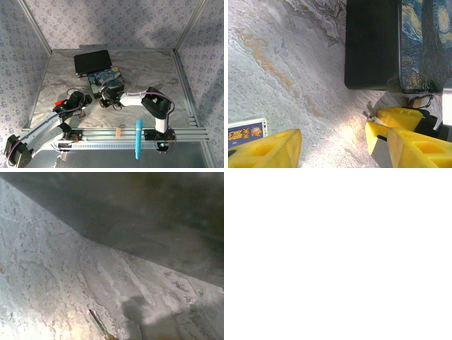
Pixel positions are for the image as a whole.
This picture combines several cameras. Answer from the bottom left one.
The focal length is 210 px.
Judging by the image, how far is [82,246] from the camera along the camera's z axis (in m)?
0.11

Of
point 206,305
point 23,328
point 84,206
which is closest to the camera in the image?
point 84,206

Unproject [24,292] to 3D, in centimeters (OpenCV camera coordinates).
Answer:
(-4.8, 2.0, 11.4)

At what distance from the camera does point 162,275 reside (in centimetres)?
9.7

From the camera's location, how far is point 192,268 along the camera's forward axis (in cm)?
7.8

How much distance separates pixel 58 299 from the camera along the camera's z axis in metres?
0.11

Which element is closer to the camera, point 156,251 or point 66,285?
point 156,251

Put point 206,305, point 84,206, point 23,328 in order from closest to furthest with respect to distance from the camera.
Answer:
point 84,206
point 206,305
point 23,328

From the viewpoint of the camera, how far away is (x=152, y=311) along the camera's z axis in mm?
95

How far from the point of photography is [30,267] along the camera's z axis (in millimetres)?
116

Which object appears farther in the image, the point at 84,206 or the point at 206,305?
the point at 206,305

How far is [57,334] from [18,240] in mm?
58

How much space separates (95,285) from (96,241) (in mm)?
22

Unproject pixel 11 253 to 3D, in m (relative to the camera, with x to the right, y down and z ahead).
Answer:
(-0.058, -0.001, 0.121)

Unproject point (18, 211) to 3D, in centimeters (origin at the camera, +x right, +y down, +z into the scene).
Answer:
(-5.4, -2.6, 12.5)

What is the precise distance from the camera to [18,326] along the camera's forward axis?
0.11 m

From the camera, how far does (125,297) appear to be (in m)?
0.10

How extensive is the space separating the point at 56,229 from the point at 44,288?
3.3 centimetres

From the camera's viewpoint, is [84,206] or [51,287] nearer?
[84,206]

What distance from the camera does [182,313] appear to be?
3.60 inches

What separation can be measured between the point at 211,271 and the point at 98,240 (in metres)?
0.05

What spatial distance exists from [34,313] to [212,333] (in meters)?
0.09

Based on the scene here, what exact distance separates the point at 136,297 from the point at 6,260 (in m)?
0.08
